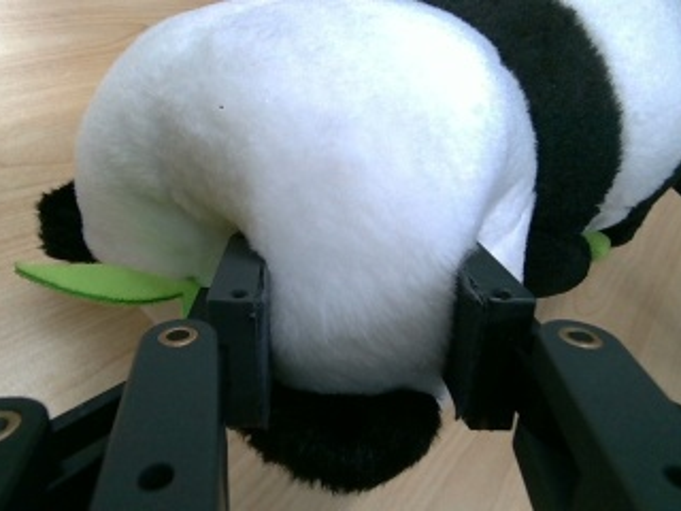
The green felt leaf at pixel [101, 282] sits 0.111 metres from the camera.
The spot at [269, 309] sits 0.085 metres from the camera.
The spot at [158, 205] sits 0.101 metres from the camera.
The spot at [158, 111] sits 0.089 metres from the camera.
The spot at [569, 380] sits 0.063 metres from the camera.
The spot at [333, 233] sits 0.082 metres from the camera.
